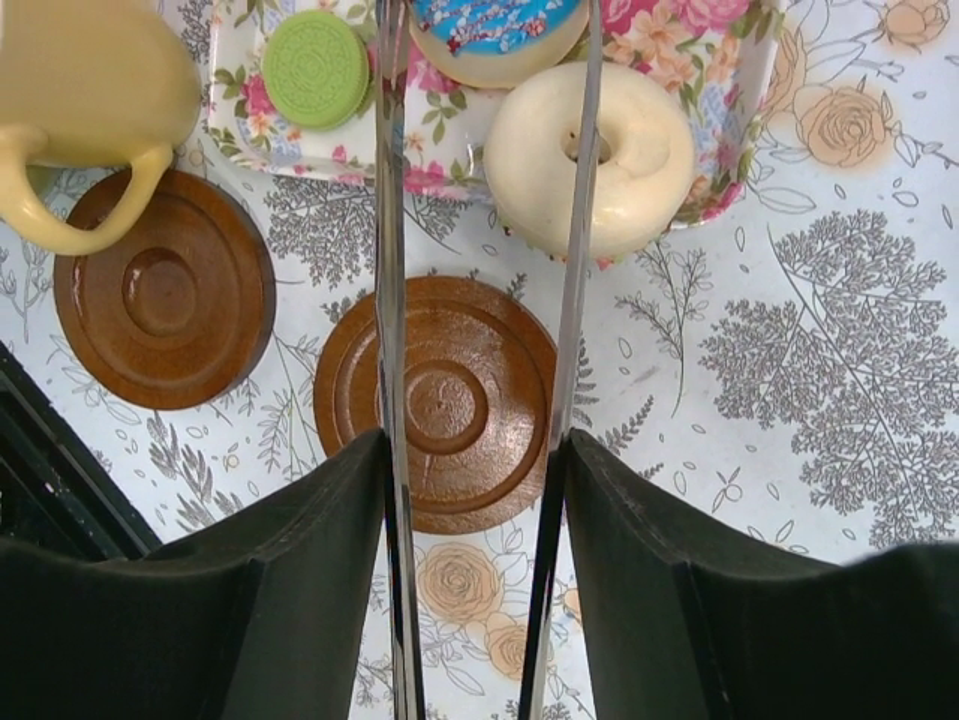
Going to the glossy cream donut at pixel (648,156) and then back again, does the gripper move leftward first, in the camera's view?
no
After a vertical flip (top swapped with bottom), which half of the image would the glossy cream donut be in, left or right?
right
